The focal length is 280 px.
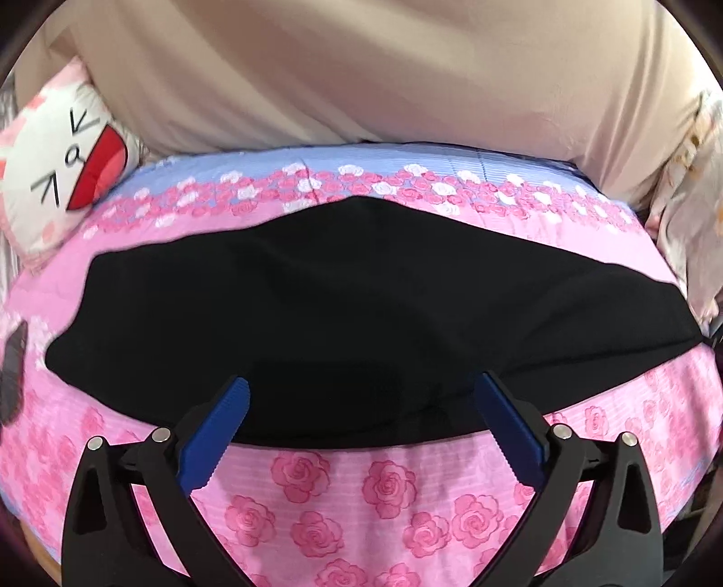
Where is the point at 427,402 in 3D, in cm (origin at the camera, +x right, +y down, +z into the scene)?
(4.6, 7.4, 17.6)

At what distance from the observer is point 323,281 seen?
0.762ft

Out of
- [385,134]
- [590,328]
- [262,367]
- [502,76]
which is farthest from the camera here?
[385,134]

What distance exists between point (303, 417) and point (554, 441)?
5.83 inches

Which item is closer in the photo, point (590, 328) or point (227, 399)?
point (227, 399)

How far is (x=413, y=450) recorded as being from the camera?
158 millimetres

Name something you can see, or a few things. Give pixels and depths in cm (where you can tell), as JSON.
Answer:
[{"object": "beige curtain", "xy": [361, 67], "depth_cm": 28.4}, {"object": "black pants", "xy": [353, 307], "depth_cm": 21.9}, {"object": "cartoon-face pillow", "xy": [63, 158]}]

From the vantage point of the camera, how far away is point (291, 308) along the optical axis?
215 mm

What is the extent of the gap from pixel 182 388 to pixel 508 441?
0.21 m

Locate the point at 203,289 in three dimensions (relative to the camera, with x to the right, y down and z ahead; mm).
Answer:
(-139, -4, 220)

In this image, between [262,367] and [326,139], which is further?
[326,139]

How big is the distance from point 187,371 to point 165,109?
471mm

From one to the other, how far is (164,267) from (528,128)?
1.874 feet

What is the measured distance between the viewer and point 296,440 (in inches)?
6.21

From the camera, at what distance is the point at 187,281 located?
22.4 cm

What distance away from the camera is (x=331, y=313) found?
21.5 cm

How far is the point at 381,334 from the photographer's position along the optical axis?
8.13 inches

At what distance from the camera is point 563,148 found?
39.6cm
